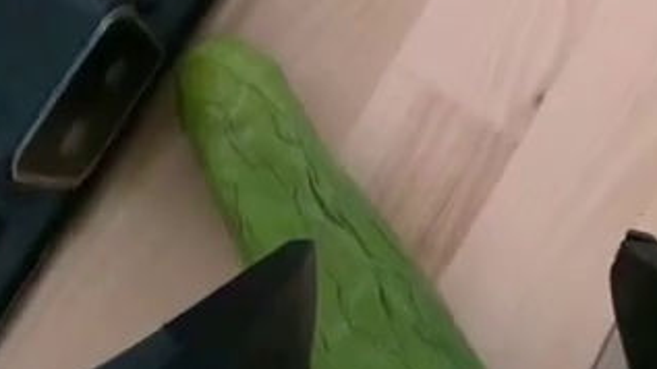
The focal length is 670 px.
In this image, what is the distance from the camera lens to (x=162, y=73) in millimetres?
193

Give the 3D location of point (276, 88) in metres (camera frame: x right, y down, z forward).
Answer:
(-0.012, -0.024, 0.165)

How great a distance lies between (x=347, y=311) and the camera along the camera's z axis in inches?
6.12

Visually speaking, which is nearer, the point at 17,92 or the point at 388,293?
the point at 17,92

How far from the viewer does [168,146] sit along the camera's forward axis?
19.3 centimetres

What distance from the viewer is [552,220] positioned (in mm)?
201

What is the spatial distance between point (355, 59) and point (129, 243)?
0.08 m

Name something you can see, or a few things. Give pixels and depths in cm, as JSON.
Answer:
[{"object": "long green bumpy cucumber", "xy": [343, 311], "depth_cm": 15.6}]

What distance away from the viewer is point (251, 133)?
0.527ft

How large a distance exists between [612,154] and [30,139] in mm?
161

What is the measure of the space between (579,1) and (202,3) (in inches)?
4.52

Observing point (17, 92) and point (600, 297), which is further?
point (600, 297)

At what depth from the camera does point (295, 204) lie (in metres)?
0.16

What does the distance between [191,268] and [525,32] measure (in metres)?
0.12

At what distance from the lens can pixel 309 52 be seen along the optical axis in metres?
0.20

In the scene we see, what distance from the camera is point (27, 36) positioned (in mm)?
135

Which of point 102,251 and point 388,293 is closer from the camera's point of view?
point 388,293

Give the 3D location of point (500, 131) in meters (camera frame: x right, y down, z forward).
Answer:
(0.053, -0.016, 0.201)
